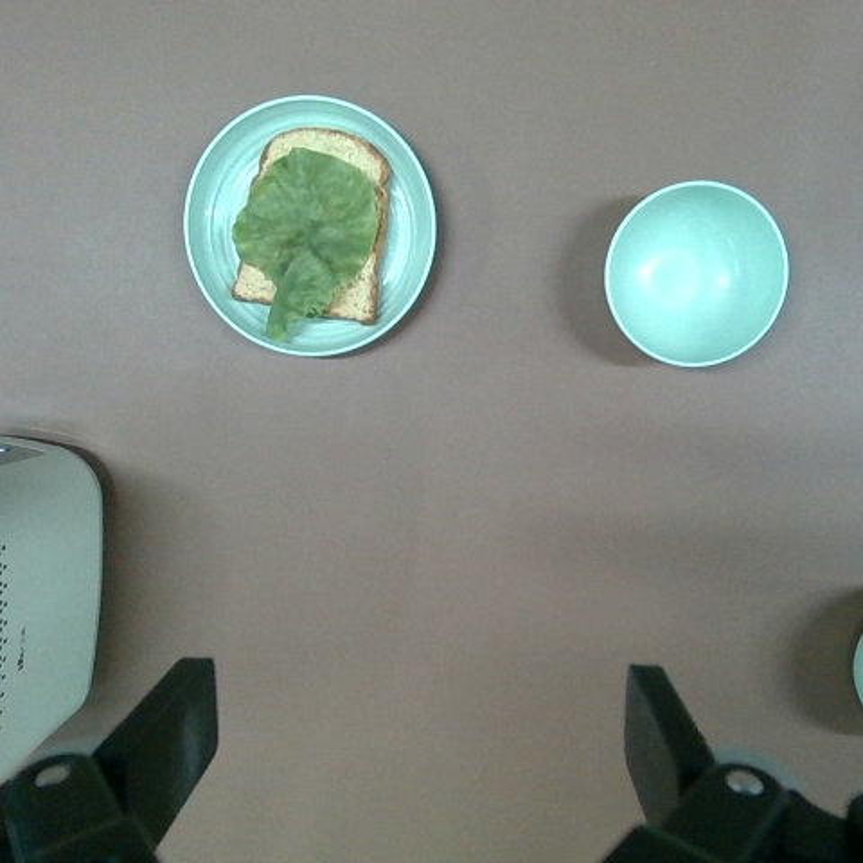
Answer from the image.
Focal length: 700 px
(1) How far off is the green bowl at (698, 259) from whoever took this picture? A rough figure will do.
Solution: 55 cm.
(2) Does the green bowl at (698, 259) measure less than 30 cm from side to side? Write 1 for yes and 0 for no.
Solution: 1
